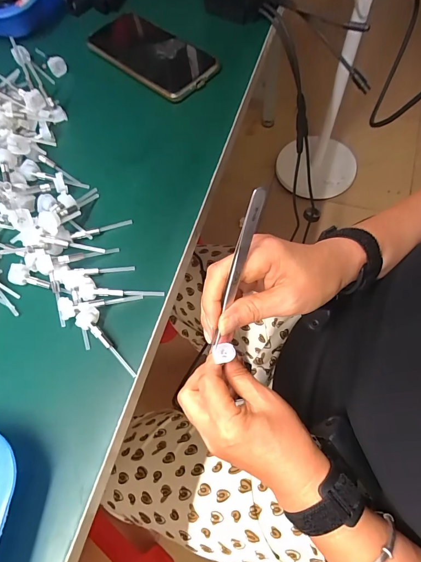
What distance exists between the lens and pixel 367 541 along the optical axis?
0.661 ft

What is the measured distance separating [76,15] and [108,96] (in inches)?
6.14

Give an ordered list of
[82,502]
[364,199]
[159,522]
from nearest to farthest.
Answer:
[82,502] < [159,522] < [364,199]

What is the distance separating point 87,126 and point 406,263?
370mm

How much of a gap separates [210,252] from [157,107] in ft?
0.815

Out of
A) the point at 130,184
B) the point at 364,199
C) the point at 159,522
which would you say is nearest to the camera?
the point at 130,184

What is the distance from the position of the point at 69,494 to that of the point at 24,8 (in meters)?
0.526

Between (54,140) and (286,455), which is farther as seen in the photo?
(54,140)

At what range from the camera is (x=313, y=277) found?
243mm

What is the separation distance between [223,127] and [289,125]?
3.745ft

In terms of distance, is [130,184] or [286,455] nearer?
[286,455]

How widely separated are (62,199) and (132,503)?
15.67 inches

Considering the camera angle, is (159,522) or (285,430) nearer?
(285,430)

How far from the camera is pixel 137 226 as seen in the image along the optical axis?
1.049ft

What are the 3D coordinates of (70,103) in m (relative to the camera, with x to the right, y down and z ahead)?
(-0.161, -0.198, 0.414)

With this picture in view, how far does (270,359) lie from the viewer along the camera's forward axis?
44.9 centimetres

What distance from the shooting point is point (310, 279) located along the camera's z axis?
0.242 m

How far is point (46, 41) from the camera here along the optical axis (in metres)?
0.458

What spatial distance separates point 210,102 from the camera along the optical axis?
1.300ft

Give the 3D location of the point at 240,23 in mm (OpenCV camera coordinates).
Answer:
(39, -304, 441)

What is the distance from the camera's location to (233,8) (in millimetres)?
437

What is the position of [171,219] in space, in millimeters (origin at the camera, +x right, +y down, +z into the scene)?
(-36, -55, 321)

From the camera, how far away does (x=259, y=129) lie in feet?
4.346
